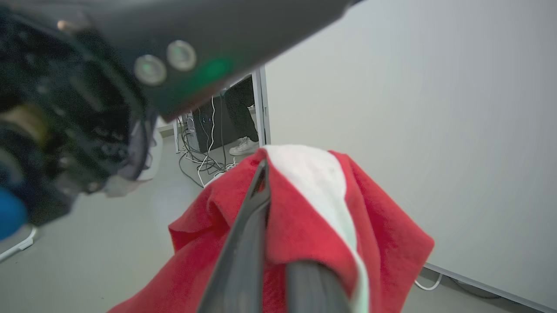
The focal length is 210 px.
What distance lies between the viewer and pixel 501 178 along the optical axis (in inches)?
17.62

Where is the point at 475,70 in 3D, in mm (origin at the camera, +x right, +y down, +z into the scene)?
(421, -179, 424)

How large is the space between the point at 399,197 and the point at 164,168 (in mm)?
1616

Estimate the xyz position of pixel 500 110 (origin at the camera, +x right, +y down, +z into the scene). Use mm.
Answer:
(470, -94, 416)

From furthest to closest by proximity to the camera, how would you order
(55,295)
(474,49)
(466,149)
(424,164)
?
(55,295), (424,164), (466,149), (474,49)

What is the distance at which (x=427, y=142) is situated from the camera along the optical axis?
524 millimetres

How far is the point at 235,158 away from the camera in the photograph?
1.787m

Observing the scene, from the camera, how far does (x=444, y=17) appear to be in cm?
42.9

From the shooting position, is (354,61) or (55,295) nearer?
(354,61)

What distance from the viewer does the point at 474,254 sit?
1.729ft

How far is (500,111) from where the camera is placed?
417 mm

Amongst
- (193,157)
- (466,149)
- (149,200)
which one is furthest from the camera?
(193,157)

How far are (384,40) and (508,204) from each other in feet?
1.569

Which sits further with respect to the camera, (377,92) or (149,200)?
(149,200)

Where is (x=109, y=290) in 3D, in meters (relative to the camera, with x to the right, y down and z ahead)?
(-0.567, 0.464, 0.701)

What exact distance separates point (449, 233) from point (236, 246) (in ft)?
2.341

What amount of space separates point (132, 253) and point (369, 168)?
969mm

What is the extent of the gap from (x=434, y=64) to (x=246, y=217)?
59.1cm

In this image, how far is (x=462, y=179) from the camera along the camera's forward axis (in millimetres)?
499

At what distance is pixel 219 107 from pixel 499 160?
1676 mm

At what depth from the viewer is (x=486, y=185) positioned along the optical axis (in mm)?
471

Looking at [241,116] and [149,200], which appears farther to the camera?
[241,116]

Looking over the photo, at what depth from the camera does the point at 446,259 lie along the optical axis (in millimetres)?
578
